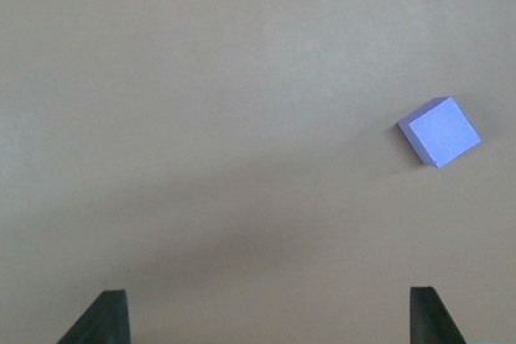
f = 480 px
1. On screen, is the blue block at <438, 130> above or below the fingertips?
Above.
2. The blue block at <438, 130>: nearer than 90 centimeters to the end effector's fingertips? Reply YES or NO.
YES.
